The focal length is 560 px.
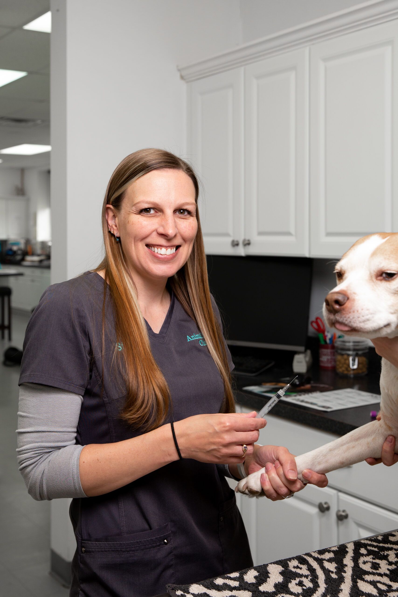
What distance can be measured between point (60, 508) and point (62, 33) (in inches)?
82.4

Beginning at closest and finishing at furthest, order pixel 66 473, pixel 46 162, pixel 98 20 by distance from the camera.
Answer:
pixel 66 473
pixel 98 20
pixel 46 162

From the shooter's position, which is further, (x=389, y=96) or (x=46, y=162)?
(x=46, y=162)

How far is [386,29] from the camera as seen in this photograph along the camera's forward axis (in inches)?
79.3

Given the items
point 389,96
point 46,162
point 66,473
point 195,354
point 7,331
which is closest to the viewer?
point 66,473

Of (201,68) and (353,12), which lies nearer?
(353,12)

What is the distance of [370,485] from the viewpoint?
1799 millimetres

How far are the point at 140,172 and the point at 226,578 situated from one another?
0.79 metres

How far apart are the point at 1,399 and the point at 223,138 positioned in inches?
143

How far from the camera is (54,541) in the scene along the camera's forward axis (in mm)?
2617

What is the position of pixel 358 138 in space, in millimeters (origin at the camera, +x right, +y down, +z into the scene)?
(607, -610, 2143)

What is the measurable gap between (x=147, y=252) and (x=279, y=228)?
1385 mm

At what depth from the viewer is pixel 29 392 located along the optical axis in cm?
107

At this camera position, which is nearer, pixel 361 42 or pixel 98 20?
pixel 361 42

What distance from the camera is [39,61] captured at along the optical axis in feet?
14.8

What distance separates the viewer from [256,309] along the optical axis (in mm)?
2791

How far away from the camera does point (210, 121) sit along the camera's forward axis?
9.05 feet

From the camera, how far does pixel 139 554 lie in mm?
1104

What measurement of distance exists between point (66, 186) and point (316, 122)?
109 centimetres

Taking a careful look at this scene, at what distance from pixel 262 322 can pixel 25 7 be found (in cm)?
232

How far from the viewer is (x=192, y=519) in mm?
1186

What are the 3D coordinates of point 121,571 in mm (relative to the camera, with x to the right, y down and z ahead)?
(-151, 533, 1099)

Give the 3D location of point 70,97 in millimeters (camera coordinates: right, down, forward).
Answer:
(-555, -868, 2428)
